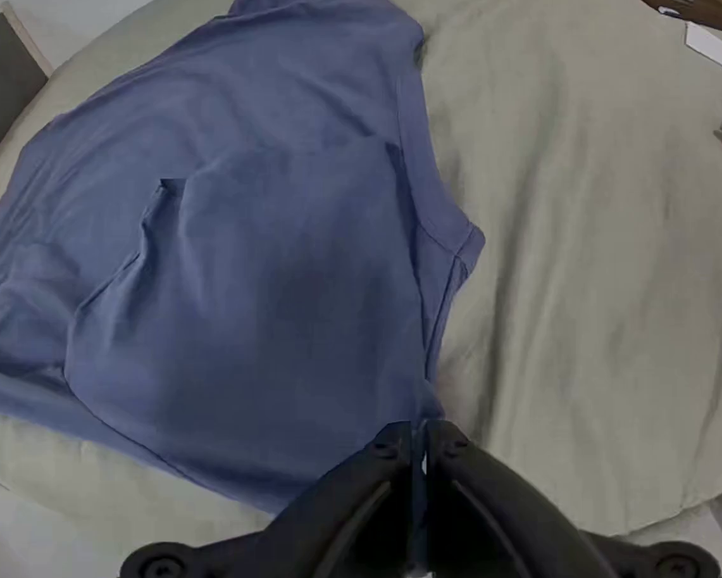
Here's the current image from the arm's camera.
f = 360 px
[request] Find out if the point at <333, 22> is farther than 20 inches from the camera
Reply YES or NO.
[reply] NO
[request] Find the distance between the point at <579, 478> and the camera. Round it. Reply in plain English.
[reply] Looks like 4 inches.
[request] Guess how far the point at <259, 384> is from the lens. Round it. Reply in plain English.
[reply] Estimated at 6 inches.
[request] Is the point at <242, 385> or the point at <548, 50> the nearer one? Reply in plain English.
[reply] The point at <242, 385> is in front.
